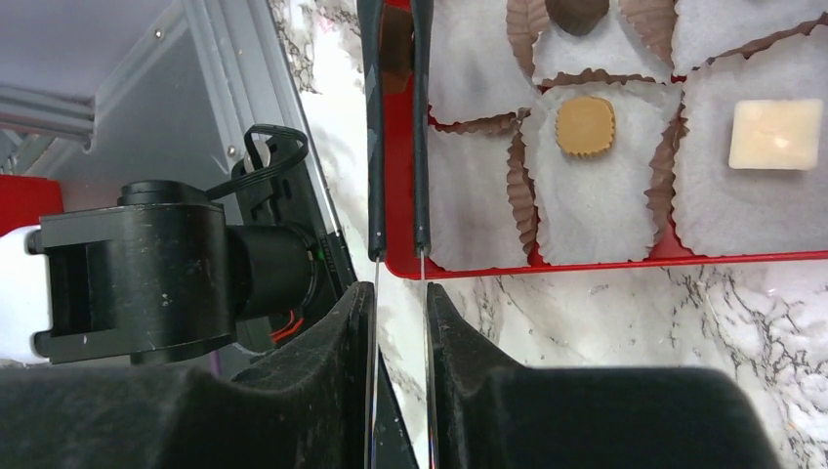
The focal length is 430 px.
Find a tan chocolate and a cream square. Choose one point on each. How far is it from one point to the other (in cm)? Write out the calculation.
Tan chocolate: pixel (585, 126), depth ≈ 19.9 cm
Cream square: pixel (776, 134), depth ≈ 16.4 cm
Gap across the image ≈ 6.2 cm
Depth gap = 19.9 - 16.4 = 3.5 cm
Distance = √(gap across the image² + depth gap²) = √(6.2² + 3.5²) = 7.1 cm
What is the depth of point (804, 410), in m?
0.176
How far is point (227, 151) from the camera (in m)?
0.358
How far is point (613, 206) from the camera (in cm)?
20.4
